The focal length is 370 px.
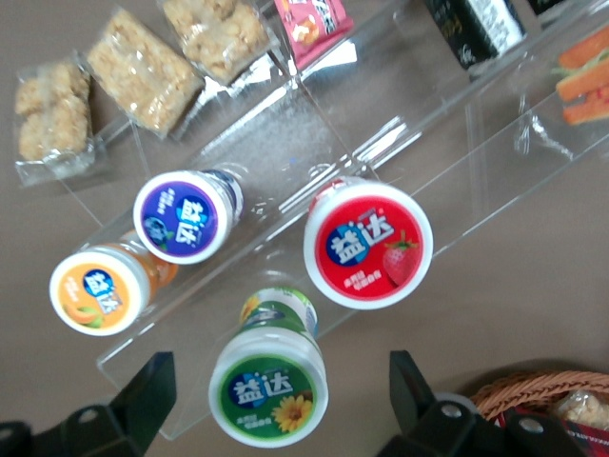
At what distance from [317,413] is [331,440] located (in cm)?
32.0

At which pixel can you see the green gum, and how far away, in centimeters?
(269, 385), 16.5 centimeters

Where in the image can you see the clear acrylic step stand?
(400, 142)

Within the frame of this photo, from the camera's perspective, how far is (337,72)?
0.358 metres

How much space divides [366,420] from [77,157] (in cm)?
41.7

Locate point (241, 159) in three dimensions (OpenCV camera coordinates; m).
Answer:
(-0.068, -0.071, 0.372)

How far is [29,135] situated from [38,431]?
0.348m

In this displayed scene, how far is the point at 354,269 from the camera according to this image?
15.4cm

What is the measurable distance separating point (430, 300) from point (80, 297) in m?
0.332

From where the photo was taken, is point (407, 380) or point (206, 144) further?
point (206, 144)

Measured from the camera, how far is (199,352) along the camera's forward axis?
25.3cm

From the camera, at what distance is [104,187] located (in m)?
0.378

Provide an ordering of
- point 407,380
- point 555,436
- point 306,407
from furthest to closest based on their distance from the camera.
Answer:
point 306,407 > point 407,380 > point 555,436

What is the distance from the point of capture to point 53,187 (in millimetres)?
379

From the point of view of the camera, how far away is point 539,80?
0.222 metres

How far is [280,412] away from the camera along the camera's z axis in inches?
6.60

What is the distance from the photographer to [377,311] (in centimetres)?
40.7

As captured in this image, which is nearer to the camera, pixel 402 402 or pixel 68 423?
pixel 68 423

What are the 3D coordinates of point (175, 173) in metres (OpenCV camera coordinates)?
(-0.076, -0.031, 0.208)
